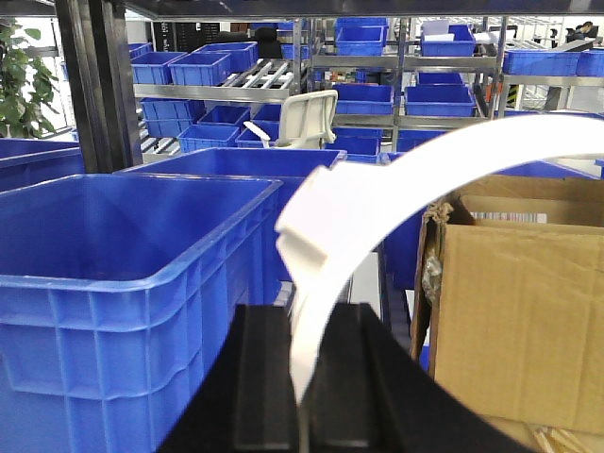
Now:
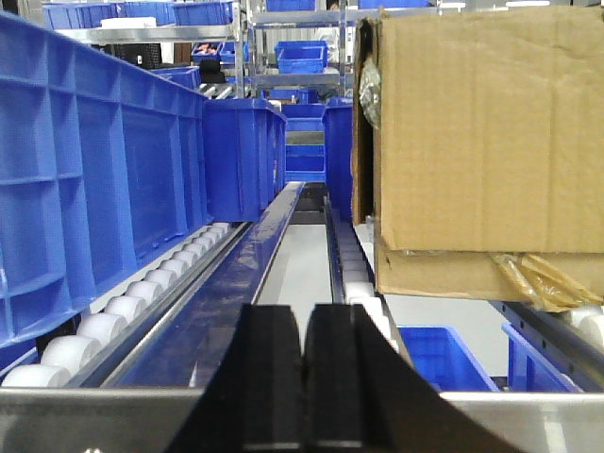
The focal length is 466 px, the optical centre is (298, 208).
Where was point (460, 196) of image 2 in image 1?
[502, 376]
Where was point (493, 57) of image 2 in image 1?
[541, 270]
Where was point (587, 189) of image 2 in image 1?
out of view
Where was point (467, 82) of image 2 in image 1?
[517, 287]
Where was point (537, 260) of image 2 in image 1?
[565, 433]
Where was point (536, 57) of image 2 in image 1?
[580, 276]
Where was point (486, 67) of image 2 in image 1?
[534, 278]
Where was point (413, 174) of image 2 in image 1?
[464, 352]
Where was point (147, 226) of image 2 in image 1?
hidden
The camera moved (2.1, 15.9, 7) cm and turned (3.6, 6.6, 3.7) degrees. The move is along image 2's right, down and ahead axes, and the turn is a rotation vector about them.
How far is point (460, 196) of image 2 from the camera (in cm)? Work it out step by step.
Same point in image 1: (502, 376)
Lens distortion: small
Corrected for the turn = (502, 376) rotated by (-3.6, -6.6, -3.7) degrees = (456, 390)
Parallax in y = 390 - 196 = 194 px
Pixels from centre = 390 - 208 = 182 px
Depth = (focal length * move down - pixels from centre * move ahead) / parallax = (466 * 15.9 - 182 * 7) / 194 = (7409.4 - 1274) / 194 = 6135.4 / 194 = 31.6 cm
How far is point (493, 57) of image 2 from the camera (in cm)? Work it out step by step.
Same point in image 1: (541, 270)
Lens distortion: small
Corrected for the turn = (541, 270) rotated by (-3.6, -6.6, -3.7) degrees = (482, 283)
Parallax in y = 283 - 57 = 226 px
Pixels from centre = 283 - 208 = 75 px
Depth = (focal length * move down - pixels from centre * move ahead) / parallax = (466 * 15.9 - 75 * 7) / 226 = (7409.4 - 525) / 226 = 6884.4 / 226 = 30.5 cm
